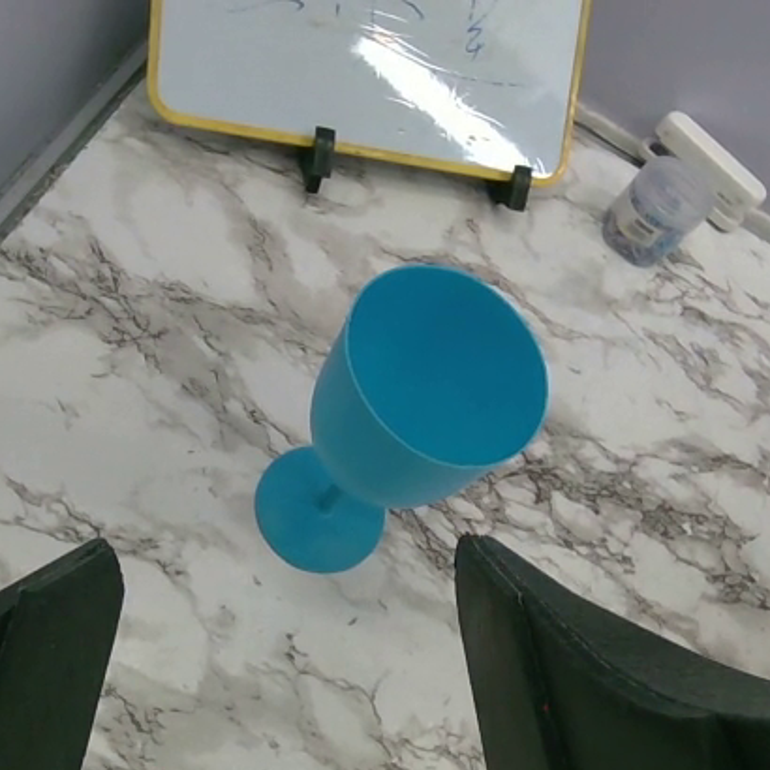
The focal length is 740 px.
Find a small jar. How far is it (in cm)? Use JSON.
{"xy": [667, 198], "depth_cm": 52.0}
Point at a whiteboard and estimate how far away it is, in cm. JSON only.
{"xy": [455, 85], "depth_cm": 49.7}
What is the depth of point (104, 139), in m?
0.469
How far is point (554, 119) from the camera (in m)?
0.519
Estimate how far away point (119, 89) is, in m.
0.503
